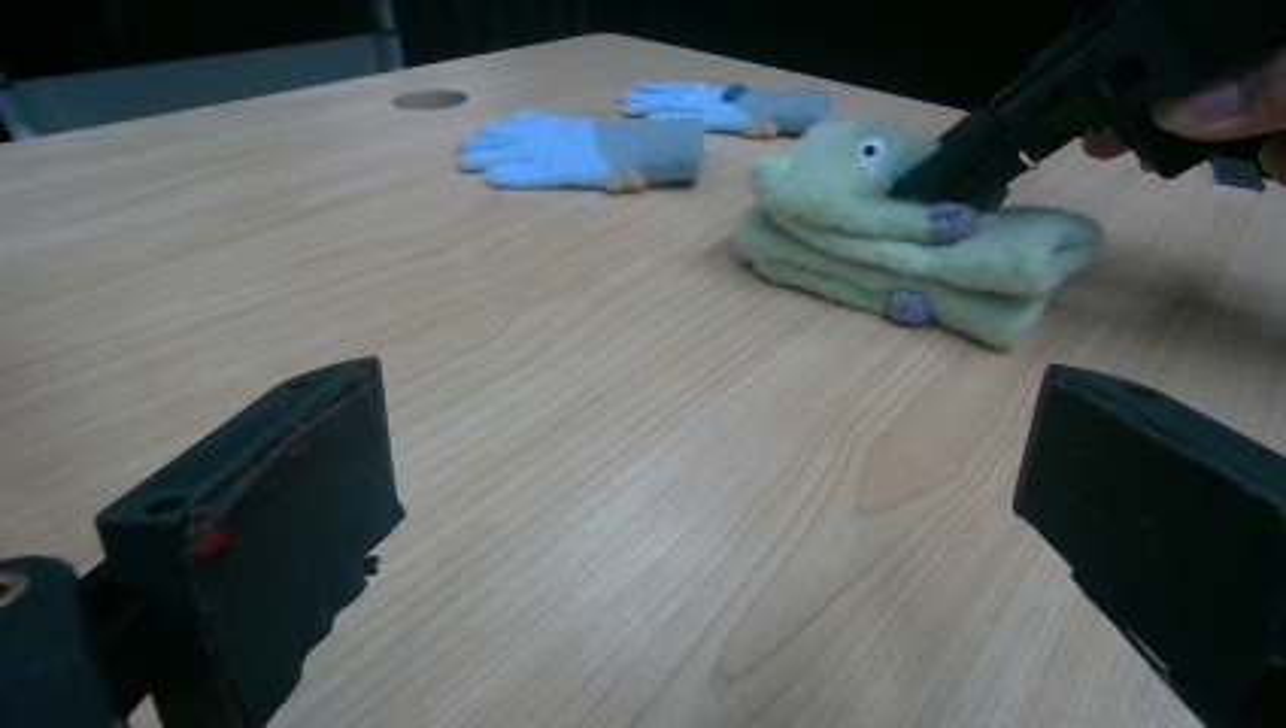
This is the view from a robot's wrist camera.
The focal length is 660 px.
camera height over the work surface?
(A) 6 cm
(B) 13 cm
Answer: (B) 13 cm
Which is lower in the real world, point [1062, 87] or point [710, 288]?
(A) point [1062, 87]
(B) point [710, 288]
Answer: (B) point [710, 288]
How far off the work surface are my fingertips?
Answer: 5 cm
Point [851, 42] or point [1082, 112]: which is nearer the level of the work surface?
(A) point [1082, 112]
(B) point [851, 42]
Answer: (B) point [851, 42]
